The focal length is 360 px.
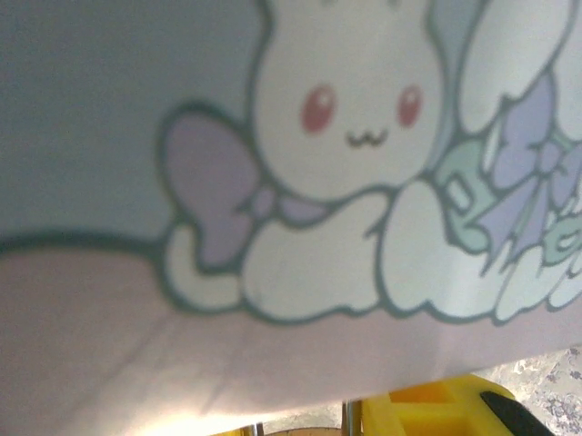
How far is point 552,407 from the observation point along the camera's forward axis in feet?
1.700

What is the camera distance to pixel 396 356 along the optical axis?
0.216 ft

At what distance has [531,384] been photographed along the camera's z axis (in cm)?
46.0

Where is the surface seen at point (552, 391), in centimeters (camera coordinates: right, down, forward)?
(38.1, 25.6, 52.3)

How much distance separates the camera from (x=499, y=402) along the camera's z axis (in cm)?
5.8

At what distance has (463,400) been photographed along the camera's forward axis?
0.059 metres

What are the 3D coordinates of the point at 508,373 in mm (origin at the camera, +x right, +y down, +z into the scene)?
(221, 161, 366)

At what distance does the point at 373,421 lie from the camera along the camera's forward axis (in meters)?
0.058

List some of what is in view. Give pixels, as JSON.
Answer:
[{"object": "tin", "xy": [318, 136]}]

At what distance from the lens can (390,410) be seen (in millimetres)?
56

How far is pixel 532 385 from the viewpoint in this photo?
46.4 centimetres
